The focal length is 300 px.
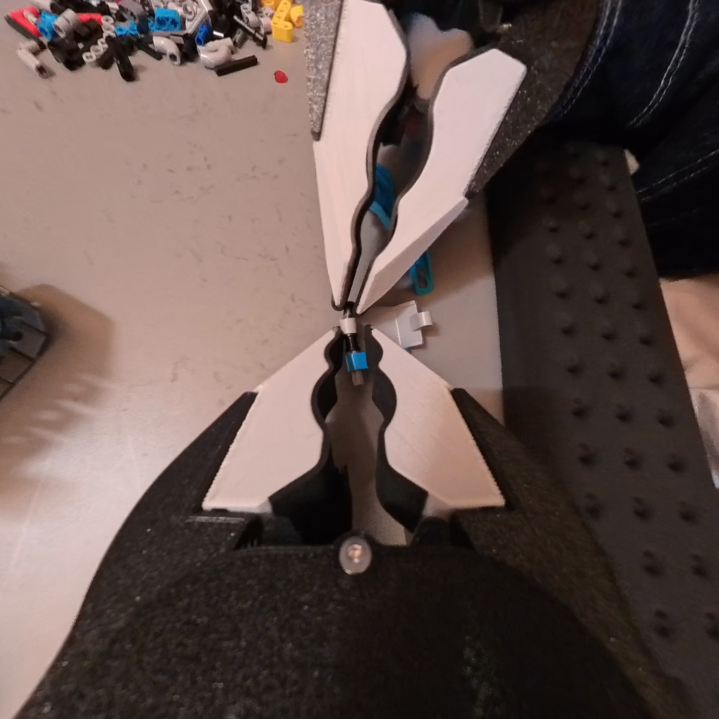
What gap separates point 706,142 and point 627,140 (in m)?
0.045

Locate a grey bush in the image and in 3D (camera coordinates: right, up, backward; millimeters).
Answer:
(347,324), at (-5, 16, -138)

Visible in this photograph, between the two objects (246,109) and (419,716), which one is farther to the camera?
(246,109)

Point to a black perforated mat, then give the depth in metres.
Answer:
[603,389], 0.152 metres

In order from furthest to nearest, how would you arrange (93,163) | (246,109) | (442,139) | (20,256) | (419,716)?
(246,109) > (93,163) > (20,256) > (442,139) > (419,716)

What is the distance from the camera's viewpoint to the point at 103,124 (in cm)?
18.4

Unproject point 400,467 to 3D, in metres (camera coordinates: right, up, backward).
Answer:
(0.010, -0.025, -0.071)

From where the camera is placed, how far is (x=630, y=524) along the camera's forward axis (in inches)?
5.24

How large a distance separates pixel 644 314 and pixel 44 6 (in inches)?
16.61

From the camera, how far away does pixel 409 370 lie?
0.341 ft

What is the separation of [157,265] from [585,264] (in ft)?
0.787

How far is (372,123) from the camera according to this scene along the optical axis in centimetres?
10.8

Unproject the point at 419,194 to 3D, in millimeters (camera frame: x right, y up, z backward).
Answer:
(23, 63, -115)

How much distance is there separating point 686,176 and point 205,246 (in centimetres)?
30.0

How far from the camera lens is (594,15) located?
0.093m

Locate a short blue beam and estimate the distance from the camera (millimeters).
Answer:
[356,361], 142 millimeters

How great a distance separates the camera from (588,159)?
20.1cm

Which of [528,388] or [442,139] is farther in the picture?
[528,388]

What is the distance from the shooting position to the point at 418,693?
0.038 m

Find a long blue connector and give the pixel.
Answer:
(422, 274)

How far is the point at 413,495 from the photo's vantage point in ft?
0.222
